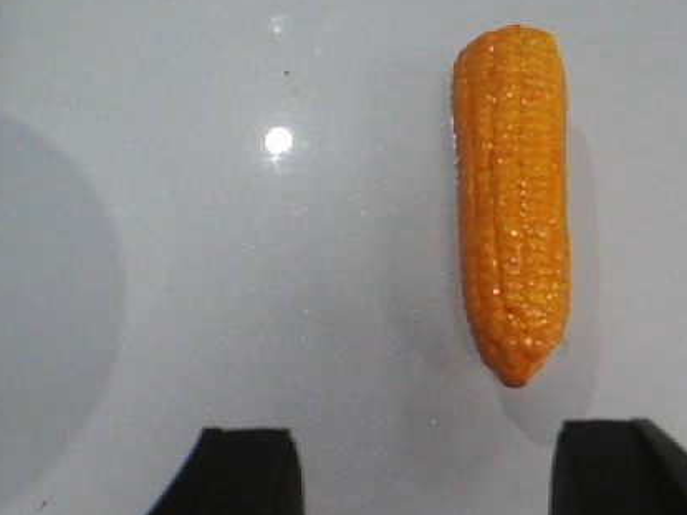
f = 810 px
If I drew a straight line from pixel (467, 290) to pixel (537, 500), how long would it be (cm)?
Around 7.7 cm.

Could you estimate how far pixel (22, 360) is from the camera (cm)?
Estimated at 33.1 cm.

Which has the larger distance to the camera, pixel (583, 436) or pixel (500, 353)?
Pixel (500, 353).

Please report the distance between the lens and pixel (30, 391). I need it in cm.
The depth is 32.6 cm.

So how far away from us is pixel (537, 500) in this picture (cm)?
Looks like 28.0 cm.

